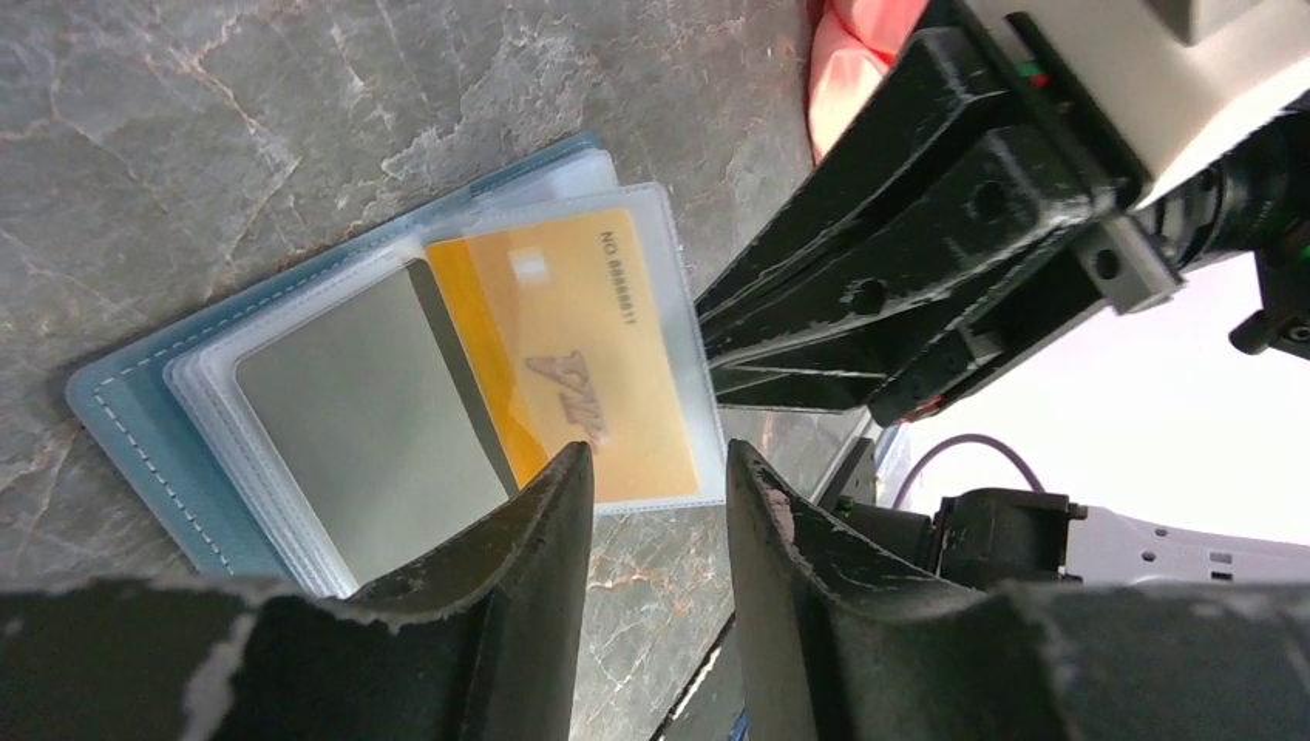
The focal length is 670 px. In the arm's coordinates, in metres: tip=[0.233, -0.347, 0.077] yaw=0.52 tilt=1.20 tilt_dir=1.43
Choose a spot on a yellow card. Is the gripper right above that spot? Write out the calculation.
Yellow card: at (564, 363)
Where the gripper would land: (493, 437)
Offset right in the image ≈ 0.003 m
Offset up in the image ≈ 0.020 m
Image right, in the arm's axes = (cos(yaw), sin(yaw)) = (cos(0.52), sin(0.52)) = (0.868, 0.497)
Image up, in the arm's axes = (-sin(yaw), cos(yaw)) = (-0.497, 0.868)
Move = offset right × image right + offset up × image up = 0.003 × (0.868, 0.497) + 0.020 × (-0.497, 0.868) = (-0.007, 0.019) m
Goal = tip + move = (0.233, -0.347) + (-0.007, 0.019) = (0.226, -0.328) m
Distance to move = √((-0.007)² + 0.019²) = 0.02025 m
Lined up (within 0.02 m)? 0.02025 ≥ 0.02, so no
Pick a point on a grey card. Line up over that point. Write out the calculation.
Grey card: at (363, 419)
Where the gripper would land: (493, 437)
Offset right in the image ≈ -0.041 m
Offset up in the image ≈ 0.009 m
Image right, in the arm's axes = (cos(yaw), sin(yaw)) = (cos(0.52), sin(0.52)) = (0.868, 0.497)
Image up, in the arm's axes = (-sin(yaw), cos(yaw)) = (-0.497, 0.868)
Move = offset right × image right + offset up × image up = -0.041 × (0.868, 0.497) + 0.009 × (-0.497, 0.868) = (-0.040, -0.013) m
Goal = tip + move = (0.233, -0.347) + (-0.040, -0.013) = (0.193, -0.360) m
Distance to move = √((-0.040)² + (-0.013)²) = 0.042 m
Lined up before moving (within 0.02 m)? 0.042 ≥ 0.02, so no
